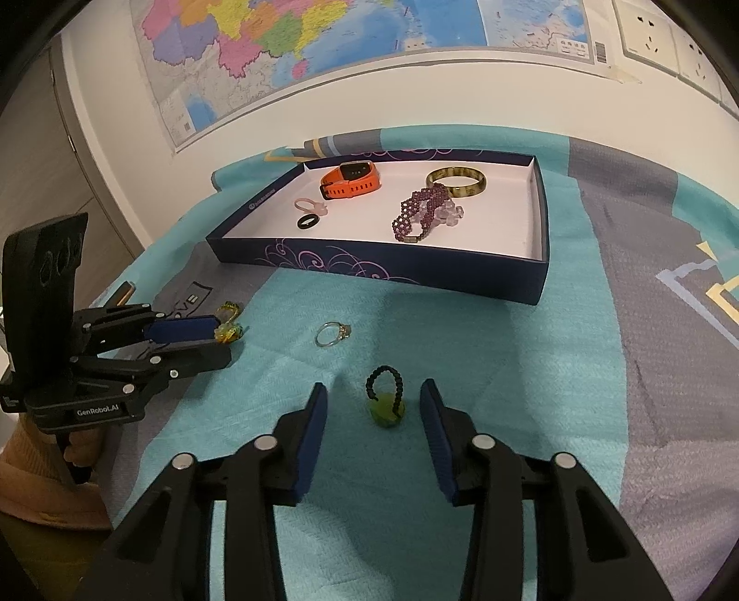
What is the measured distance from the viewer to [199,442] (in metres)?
0.13

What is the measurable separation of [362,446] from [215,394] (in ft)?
0.34

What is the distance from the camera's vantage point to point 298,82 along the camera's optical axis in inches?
12.65

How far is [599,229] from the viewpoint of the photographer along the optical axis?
0.17 meters

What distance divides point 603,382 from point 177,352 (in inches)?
8.99

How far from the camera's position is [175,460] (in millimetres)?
61

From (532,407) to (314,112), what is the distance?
47.7cm

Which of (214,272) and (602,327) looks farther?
(214,272)

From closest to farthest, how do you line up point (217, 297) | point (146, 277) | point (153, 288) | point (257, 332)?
point (257, 332), point (217, 297), point (153, 288), point (146, 277)

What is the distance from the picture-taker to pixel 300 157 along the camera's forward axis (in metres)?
0.42

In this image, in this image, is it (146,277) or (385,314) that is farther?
(146,277)

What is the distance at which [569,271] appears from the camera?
153 millimetres

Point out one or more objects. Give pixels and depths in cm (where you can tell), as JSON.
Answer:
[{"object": "map", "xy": [324, 51]}, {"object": "green-stone black-bead ring", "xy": [386, 400]}, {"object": "tray", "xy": [384, 268], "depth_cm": 17.6}]

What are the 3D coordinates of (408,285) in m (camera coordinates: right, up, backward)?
(0.023, 0.022, -0.177)

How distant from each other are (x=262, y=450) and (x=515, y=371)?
4.46 inches

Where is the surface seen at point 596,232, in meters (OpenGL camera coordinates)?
(0.184, 0.071, -0.169)

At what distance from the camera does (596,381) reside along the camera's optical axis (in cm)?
10.4

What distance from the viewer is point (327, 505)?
10.1cm
